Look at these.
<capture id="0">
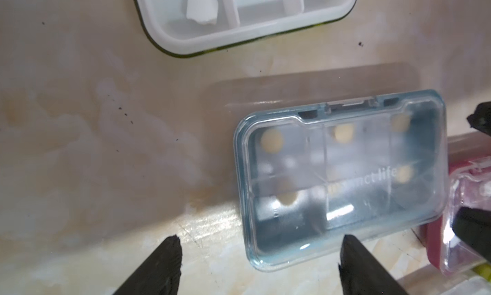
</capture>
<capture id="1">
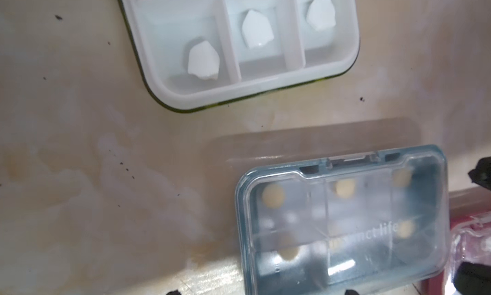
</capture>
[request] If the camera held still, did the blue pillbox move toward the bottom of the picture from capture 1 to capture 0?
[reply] no
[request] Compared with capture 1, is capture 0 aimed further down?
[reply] yes
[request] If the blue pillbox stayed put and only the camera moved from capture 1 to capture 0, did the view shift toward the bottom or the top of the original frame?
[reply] the bottom
